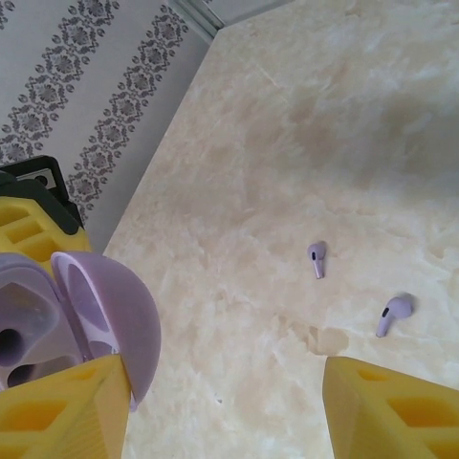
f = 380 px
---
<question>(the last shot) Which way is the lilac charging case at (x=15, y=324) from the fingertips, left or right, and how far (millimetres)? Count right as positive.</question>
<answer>-53</answer>
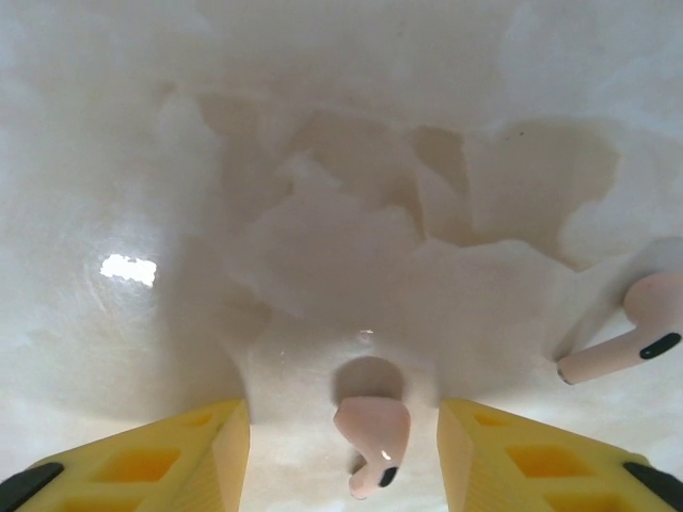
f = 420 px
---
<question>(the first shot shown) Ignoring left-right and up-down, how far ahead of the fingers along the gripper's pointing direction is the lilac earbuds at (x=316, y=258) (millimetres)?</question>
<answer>224</answer>
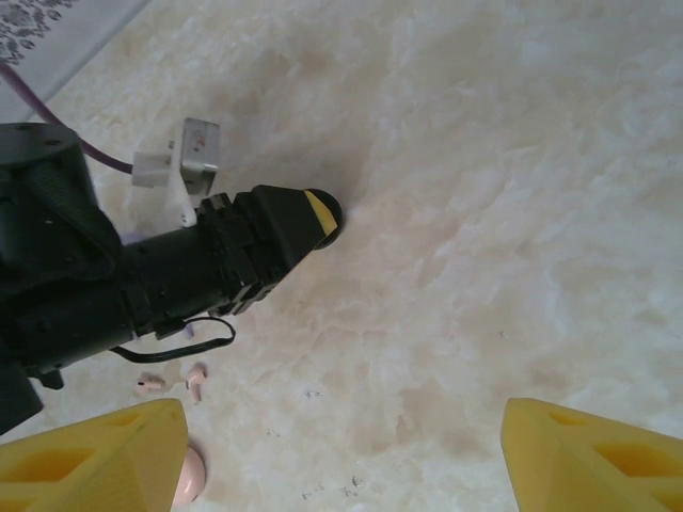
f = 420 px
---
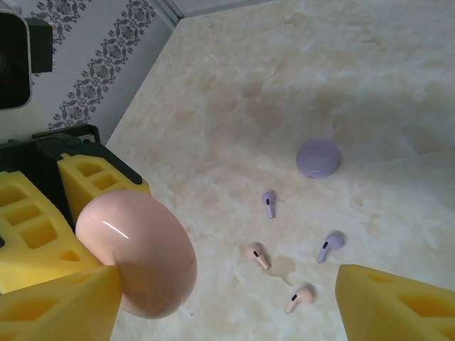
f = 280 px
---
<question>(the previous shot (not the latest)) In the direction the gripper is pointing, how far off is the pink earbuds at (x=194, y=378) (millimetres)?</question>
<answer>233</answer>
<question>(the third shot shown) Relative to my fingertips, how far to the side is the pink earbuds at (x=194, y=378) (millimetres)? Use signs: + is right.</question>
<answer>-136</answer>
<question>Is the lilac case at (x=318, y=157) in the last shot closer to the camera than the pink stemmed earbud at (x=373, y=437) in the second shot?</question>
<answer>No.</answer>
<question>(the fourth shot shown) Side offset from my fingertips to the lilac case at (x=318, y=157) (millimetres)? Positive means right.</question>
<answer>102</answer>
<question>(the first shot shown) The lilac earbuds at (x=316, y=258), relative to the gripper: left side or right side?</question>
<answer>right</answer>
